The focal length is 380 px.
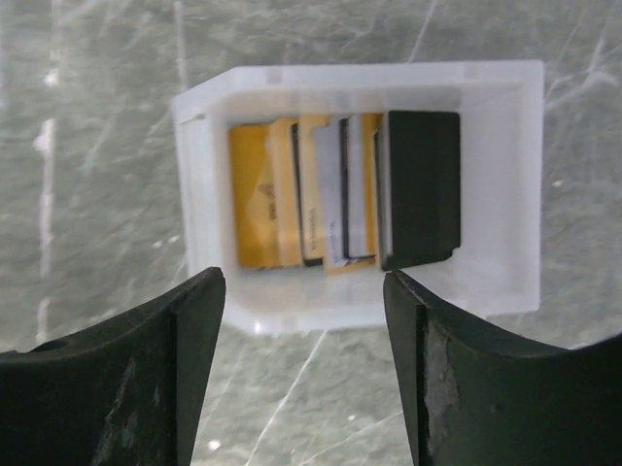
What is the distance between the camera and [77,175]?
0.237 m

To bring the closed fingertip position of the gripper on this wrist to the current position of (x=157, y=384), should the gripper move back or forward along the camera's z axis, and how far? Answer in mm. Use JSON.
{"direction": "back", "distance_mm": 61}

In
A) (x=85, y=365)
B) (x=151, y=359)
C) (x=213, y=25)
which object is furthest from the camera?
(x=213, y=25)

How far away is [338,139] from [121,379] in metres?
0.185

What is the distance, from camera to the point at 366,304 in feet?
0.601

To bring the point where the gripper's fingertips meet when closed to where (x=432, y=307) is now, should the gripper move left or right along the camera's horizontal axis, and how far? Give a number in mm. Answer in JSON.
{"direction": "right", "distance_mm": 33}

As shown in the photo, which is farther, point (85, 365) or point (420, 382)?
point (420, 382)

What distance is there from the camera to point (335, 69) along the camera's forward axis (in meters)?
0.168

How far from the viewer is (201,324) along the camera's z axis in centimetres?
12.1

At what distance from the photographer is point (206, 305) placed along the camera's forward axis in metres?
0.126

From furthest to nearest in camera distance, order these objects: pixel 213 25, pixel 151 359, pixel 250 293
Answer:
pixel 213 25 → pixel 250 293 → pixel 151 359

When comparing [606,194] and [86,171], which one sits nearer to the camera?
[86,171]

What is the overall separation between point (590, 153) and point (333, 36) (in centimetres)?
19.4

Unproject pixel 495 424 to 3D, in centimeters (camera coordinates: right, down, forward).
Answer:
(2.9, 3.1, 6.1)

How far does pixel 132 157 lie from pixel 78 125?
1.47 inches

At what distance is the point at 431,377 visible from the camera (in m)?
0.087

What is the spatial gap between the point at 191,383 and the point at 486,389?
84 mm

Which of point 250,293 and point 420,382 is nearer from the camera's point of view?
point 420,382

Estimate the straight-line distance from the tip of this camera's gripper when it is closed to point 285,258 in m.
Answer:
0.086

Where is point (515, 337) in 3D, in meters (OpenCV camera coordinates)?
(0.040, 0.022, 0.078)

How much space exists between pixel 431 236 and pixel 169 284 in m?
0.171

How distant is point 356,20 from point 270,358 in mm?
228

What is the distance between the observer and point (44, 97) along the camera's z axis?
230 mm

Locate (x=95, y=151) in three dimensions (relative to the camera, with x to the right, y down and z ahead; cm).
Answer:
(-13.9, -4.9, 23.6)

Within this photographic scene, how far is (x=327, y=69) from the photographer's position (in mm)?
168

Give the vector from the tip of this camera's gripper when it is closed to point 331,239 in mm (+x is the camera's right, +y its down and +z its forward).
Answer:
(11, -11, 84)

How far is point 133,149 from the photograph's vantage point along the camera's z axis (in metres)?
0.238
